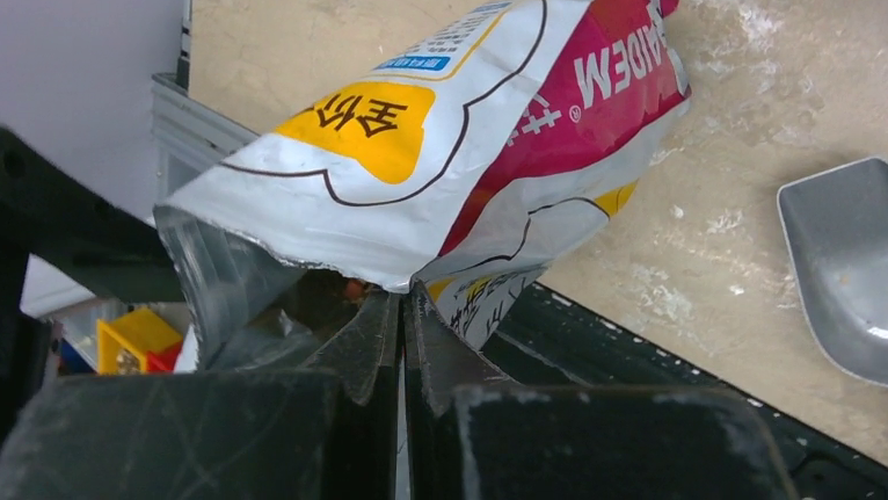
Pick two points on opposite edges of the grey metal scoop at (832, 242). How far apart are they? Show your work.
True span ≈ 12.3 cm
Edges: (832, 169), (832, 360)
Apparent span = 360 - 169 = 191 px
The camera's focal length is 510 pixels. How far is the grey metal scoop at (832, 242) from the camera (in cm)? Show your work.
Depth = focal length * true span / apparent span = 510 * 12.3 / 191 = 32.8 cm
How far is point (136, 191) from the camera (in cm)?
73.4
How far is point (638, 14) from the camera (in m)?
0.229
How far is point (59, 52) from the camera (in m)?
0.571
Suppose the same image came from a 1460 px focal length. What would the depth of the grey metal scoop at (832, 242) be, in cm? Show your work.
Depth = focal length * true span / apparent span = 1460 * 12.3 / 191 = 94.0 cm
